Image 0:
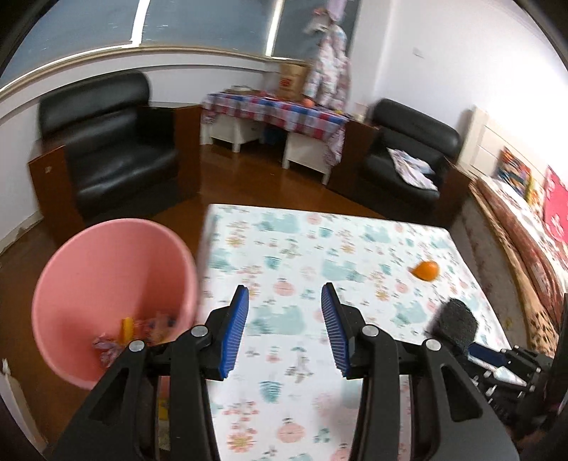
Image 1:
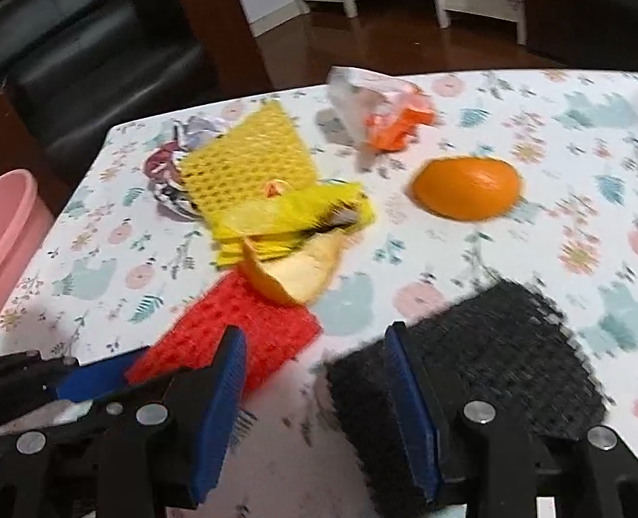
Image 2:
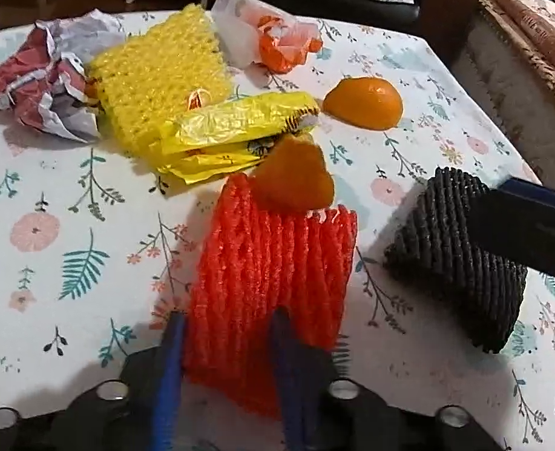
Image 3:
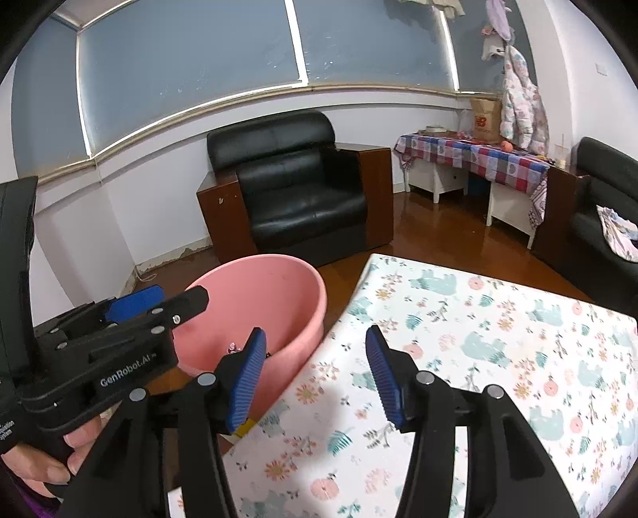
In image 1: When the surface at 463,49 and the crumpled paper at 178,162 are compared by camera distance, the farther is the surface at 463,49.
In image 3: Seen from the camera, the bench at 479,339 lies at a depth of twenty-three centimetres.
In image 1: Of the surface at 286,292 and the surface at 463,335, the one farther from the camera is the surface at 286,292.
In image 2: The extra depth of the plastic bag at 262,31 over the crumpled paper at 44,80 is eight centimetres.
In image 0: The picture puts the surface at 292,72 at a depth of one hundred forty-seven centimetres.
